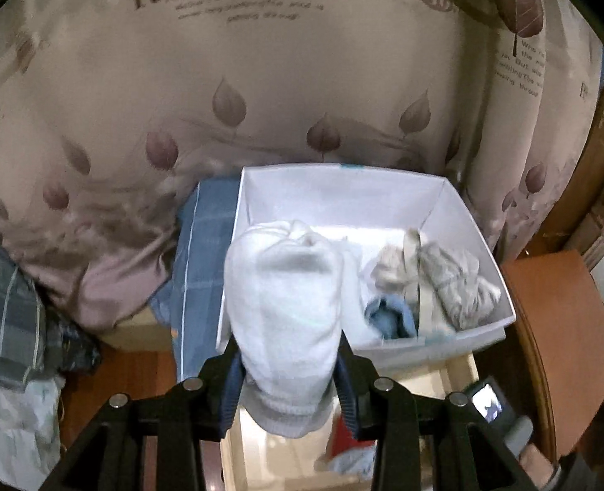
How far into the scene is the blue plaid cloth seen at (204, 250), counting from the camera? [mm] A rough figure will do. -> 365 millimetres
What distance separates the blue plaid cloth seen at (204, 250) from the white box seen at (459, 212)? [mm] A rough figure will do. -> 372 millimetres
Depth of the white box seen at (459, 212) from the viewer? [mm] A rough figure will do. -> 308 millimetres
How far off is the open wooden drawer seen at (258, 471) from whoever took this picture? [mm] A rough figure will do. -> 276 millimetres
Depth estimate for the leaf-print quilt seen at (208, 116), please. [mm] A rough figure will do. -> 349 millimetres
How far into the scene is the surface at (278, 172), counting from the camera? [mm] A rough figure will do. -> 324 millimetres
